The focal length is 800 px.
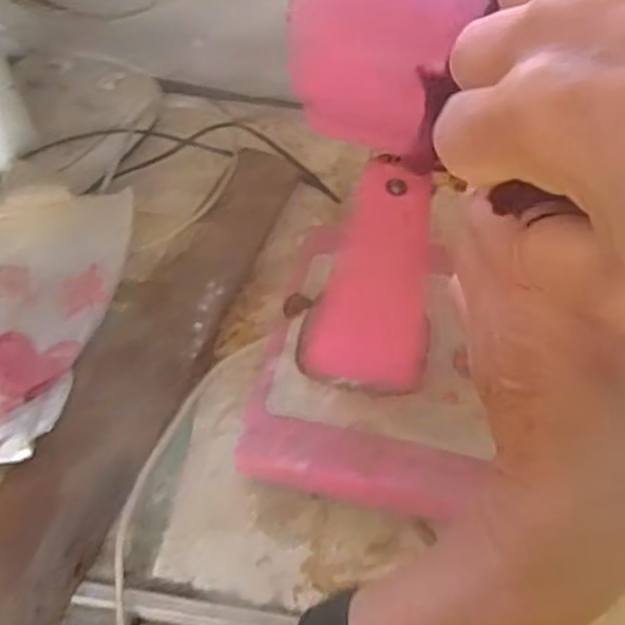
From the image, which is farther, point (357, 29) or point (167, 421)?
point (167, 421)

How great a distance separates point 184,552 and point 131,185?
35.6cm

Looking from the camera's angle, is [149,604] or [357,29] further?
[149,604]

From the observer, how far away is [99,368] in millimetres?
706

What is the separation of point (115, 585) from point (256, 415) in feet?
0.500

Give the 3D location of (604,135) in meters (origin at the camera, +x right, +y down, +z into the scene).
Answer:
(0.060, -0.037, 0.157)

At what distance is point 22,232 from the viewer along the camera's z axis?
78.0 cm

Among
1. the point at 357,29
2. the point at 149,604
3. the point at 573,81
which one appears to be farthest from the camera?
the point at 149,604

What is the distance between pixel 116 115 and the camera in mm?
866

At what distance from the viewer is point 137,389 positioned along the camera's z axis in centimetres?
68.5

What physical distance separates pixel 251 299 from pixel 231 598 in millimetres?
264

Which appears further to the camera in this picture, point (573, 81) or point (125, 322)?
point (125, 322)

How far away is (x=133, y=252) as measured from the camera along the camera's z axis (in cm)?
80.1

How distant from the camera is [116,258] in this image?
0.784 meters

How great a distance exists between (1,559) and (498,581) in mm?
487

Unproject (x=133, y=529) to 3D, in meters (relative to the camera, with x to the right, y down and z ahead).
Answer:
(-0.134, 0.159, 0.653)

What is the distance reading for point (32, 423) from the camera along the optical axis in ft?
2.223

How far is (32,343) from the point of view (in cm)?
73.3

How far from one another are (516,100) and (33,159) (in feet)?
2.385

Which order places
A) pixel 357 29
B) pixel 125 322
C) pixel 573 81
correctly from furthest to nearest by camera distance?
pixel 125 322, pixel 357 29, pixel 573 81

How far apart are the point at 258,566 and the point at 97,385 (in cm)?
19.5

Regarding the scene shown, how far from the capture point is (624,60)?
0.153 m

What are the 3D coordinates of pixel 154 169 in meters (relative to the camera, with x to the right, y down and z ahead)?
(-0.164, -0.154, 0.833)
